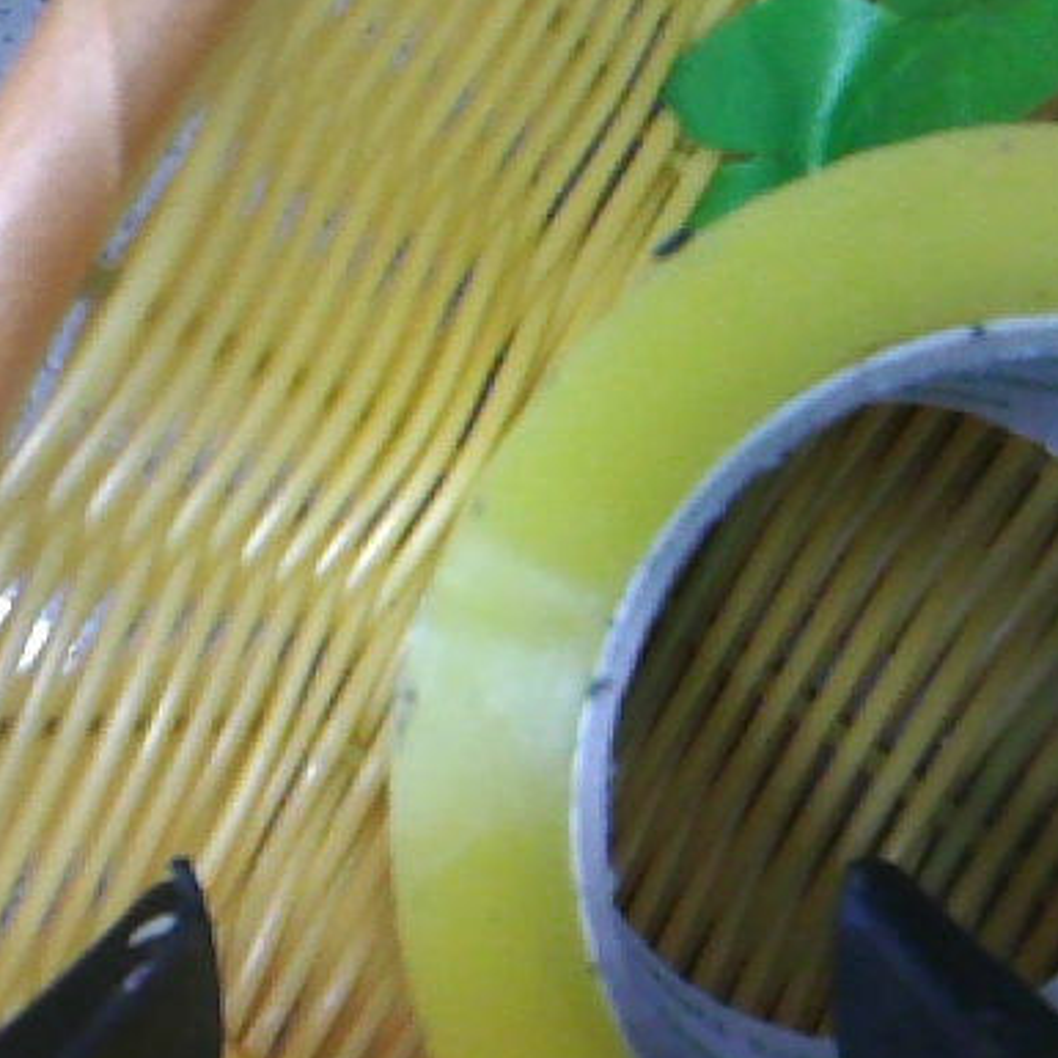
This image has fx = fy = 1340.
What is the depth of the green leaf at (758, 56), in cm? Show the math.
Real size ≈ 1.6 cm
Edge pixels: (710, 33), (839, 95)
Apparent size = sqrt((839 - 710)^2 + (95 - 33)^2) = 143 px
Distance from the camera = focal length * real size / apparent size = 1340 * 1.6 / 143 = 15.0 cm
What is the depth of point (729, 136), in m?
0.153
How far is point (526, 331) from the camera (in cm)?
15.4
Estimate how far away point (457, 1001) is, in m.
0.112
